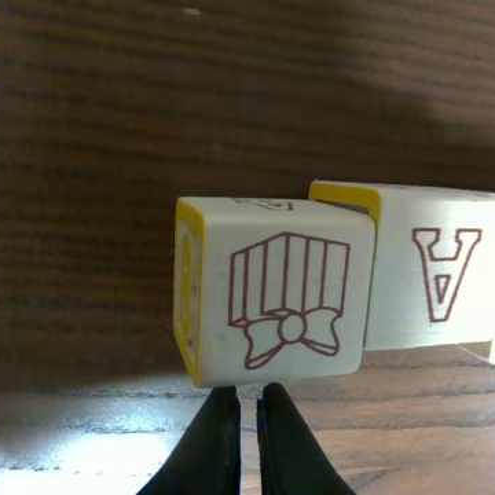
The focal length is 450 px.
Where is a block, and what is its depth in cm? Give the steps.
Pixel: (443, 226)
Endpoints: (403, 347), (412, 187)
Size in pixels = sqrt((412 - 403)^2 + (347 - 187)^2) = 160 px
True size: about 3.0 cm
Depth = focal length * true size / size in pixels = 450 * 3.0 / 160 = 8.4 cm
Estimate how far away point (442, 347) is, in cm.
12.8
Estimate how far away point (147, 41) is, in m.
0.088
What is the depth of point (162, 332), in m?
0.101
